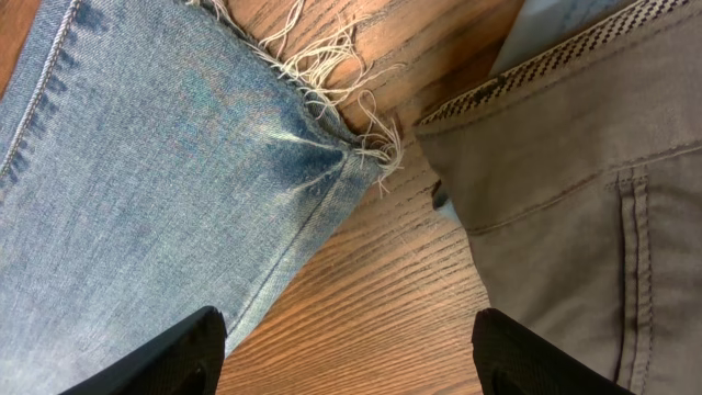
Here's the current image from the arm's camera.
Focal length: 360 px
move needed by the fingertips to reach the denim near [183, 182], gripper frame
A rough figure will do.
left: 71 mm, then up: 13 mm, then forward: 70 mm
